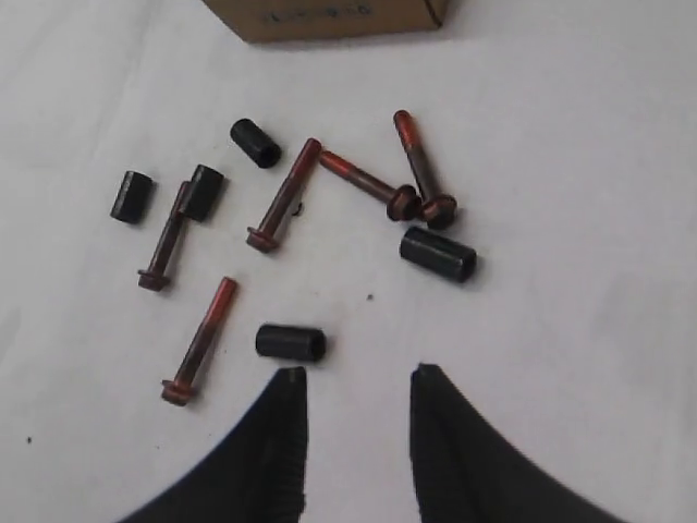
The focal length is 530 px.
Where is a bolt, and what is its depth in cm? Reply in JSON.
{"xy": [198, 339], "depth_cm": 32.2}
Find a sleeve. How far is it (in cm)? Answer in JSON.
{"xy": [291, 341], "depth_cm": 28.7}
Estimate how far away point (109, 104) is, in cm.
45.4
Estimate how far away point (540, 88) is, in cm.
28.5
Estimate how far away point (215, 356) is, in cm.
32.4
